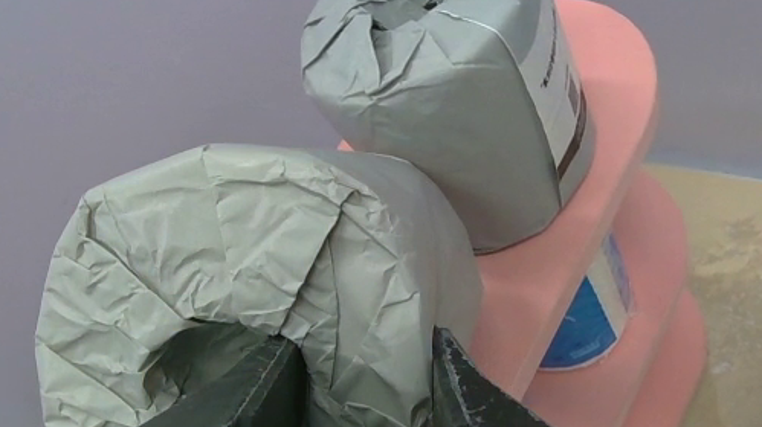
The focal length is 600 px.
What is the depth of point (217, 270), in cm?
12.7
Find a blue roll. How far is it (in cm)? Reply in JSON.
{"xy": [588, 313], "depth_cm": 35.6}
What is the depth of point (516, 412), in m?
0.09
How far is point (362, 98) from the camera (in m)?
0.21
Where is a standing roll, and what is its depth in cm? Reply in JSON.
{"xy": [451, 66], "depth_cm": 20.0}
